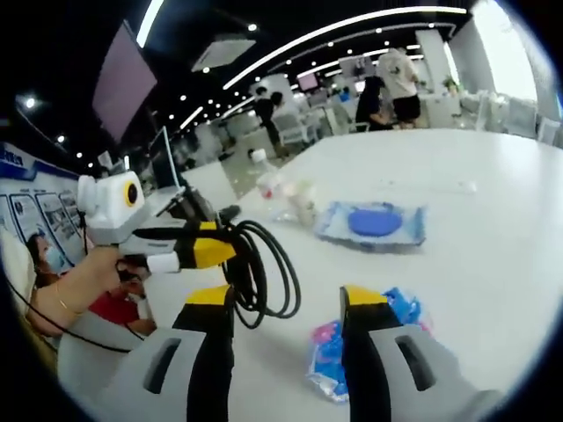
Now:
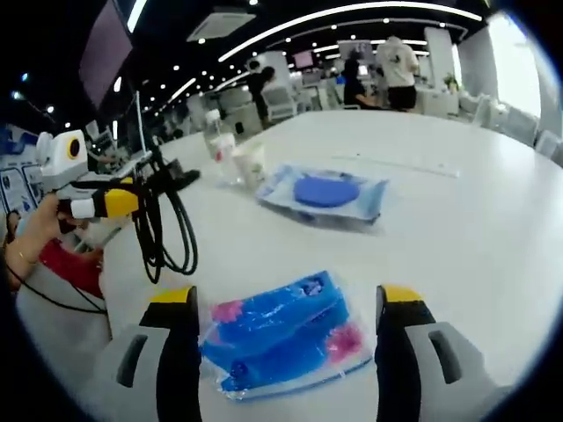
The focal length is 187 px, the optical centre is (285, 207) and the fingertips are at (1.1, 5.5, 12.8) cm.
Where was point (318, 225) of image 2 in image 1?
[376, 252]
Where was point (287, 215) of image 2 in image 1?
[346, 246]
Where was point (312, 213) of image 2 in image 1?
[373, 243]
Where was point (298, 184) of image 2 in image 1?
[351, 217]
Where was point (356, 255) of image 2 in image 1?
[412, 273]
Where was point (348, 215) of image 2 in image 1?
[402, 242]
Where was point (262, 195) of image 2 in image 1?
[321, 230]
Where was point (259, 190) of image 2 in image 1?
[317, 225]
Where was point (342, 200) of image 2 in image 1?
[392, 229]
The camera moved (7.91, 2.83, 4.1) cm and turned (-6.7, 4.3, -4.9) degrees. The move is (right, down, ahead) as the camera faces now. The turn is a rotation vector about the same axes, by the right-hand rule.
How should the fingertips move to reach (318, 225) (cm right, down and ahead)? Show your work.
In image 1: (376, 252)
Lens distortion: too large to triangulate
Depth: about 24.6 cm
Right of the camera = (x - centre x) * depth / focal length = (318 - 285) * 24.6 / 187 = 4.3 cm
Down from the camera = (y - centre y) * depth / focal length = (225 - 207) * 24.6 / 187 = 2.4 cm
Offset = (right, down, depth) - fingertips = (4.3, 2.4, 24.6) - (1.1, 5.5, 12.8) = (3.2, -3.1, 11.8) cm
Would closing now pinch that exact spot? no
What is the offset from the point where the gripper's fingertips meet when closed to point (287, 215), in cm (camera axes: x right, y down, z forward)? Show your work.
In image 1: (346, 246)
Lens distortion: too large to triangulate
Depth: about 27.9 cm
Right of the camera = (x - centre x) * depth / focal length = (287 - 285) * 27.9 / 187 = 0.3 cm
Down from the camera = (y - centre y) * depth / focal length = (215 - 207) * 27.9 / 187 = 1.2 cm
Offset = (right, down, depth) - fingertips = (0.3, 1.2, 27.9) - (1.1, 5.5, 12.8) = (-0.8, -4.3, 15.1) cm
Would closing now pinch that exact spot? no
